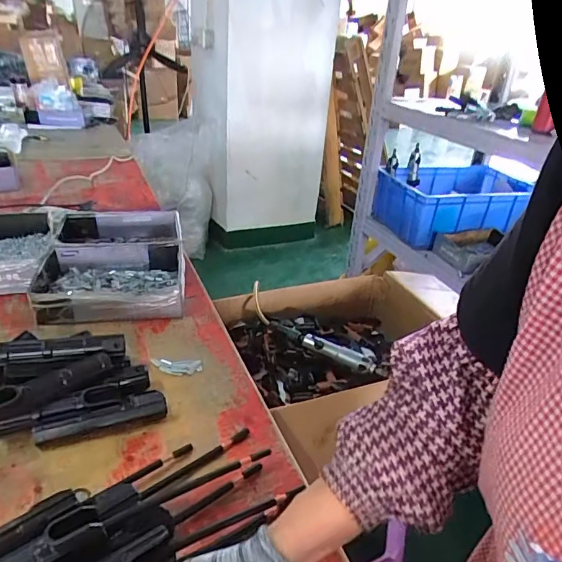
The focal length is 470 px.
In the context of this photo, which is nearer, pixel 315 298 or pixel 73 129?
pixel 315 298

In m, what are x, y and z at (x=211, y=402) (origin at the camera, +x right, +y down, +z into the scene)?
(-0.096, 0.169, 0.646)

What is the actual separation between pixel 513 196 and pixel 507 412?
1.630m

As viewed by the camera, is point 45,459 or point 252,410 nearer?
point 45,459

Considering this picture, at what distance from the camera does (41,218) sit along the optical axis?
1.055m

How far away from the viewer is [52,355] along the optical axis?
2.067ft

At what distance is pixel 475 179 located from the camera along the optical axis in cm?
199.0

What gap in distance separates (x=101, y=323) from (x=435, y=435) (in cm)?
60.9

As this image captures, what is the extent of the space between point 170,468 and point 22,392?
0.657ft

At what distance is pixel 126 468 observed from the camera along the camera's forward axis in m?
0.541

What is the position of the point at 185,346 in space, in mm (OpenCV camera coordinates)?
(-154, 106, 753)

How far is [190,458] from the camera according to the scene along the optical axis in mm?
559

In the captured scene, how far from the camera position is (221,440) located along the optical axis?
1.915 ft

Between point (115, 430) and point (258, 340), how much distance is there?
0.484 m

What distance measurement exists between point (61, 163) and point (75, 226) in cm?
92.8

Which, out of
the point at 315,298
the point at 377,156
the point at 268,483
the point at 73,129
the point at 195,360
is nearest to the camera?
the point at 268,483

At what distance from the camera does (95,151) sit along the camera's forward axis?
78.42 inches

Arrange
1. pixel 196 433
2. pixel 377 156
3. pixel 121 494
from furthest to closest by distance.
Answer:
1. pixel 377 156
2. pixel 196 433
3. pixel 121 494

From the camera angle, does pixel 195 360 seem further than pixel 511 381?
Yes

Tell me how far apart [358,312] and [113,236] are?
0.626m

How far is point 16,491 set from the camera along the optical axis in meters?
0.513

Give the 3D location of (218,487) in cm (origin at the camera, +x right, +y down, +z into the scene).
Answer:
(-6.9, 22.7, 51.1)

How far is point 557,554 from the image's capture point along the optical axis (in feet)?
0.716
